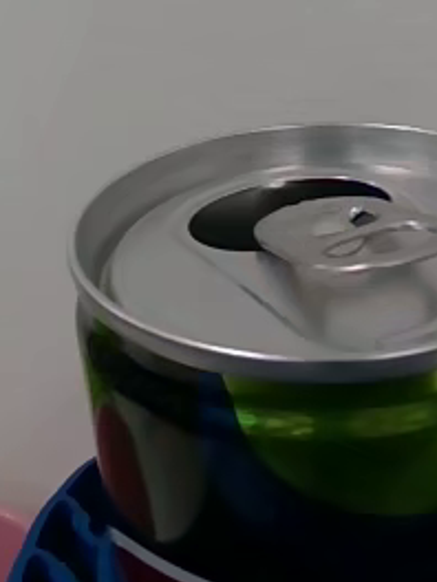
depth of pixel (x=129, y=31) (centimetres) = 20.6
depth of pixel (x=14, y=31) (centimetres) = 22.5
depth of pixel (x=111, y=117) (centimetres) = 22.1
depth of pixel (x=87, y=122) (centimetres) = 22.6
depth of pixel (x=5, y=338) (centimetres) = 28.5
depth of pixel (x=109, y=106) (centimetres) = 22.0
